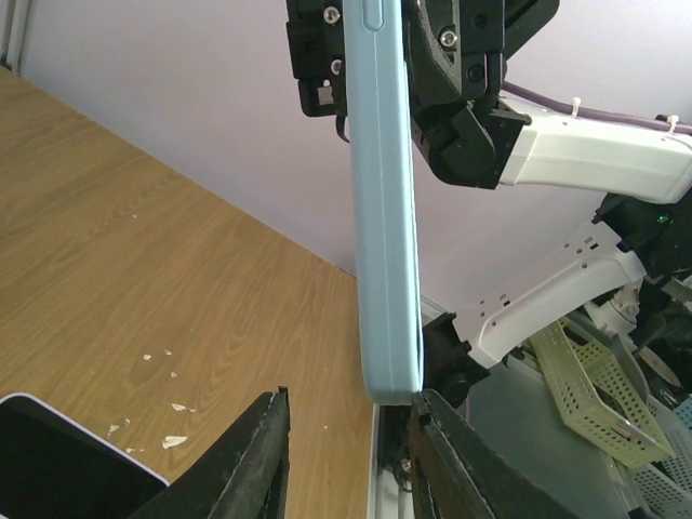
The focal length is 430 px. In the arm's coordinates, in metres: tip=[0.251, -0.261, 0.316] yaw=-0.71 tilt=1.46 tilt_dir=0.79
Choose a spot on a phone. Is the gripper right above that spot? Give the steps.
Phone: at (61, 473)
Where the gripper would land: (347, 416)
Offset right in the picture ≈ -0.066 m
Offset up in the picture ≈ 0.112 m (measured in the arm's xy plane; from this camera angle, the point appears below the landing spot)
Picture right, in the arm's axes = (cos(yaw), sin(yaw)) = (cos(-0.71), sin(-0.71)) = (0.758, -0.652)
Picture up, in the arm's axes = (-sin(yaw), cos(yaw)) = (0.652, 0.758)
Move = offset right × picture right + offset up × picture up = -0.066 × (0.758, -0.652) + 0.112 × (0.652, 0.758) = (0.023, 0.128) m
New position = tip + move = (0.251, -0.261) + (0.023, 0.128) = (0.274, -0.133) m
Length of the move = √(0.023² + 0.128²) = 0.130 m
Lined up (within 0.02 m)? 0.130 ≥ 0.02, so no
